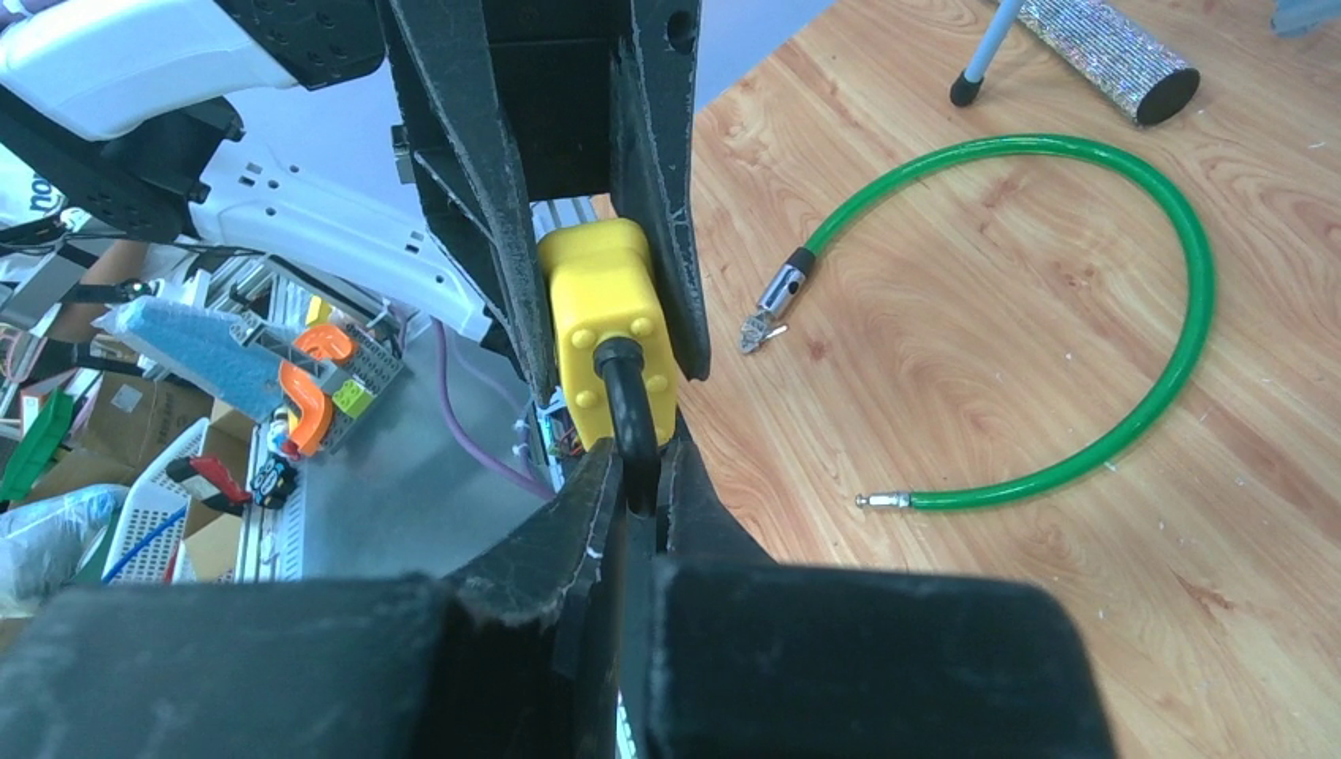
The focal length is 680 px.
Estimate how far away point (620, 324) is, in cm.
14.0
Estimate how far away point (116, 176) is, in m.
0.38
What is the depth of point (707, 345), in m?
0.17
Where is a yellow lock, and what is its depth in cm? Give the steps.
Location: (593, 253)
Endpoints: (557, 345), (666, 326)
Apparent size = sqrt((666 - 557)**2 + (345 - 326)**2) = 111 px
True size ~ 2.3 cm
Distance = focal length * true size / apparent size = 680 * 2.3 / 111 = 14.1 cm
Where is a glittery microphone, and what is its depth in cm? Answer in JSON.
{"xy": [1137, 71], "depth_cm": 41.9}
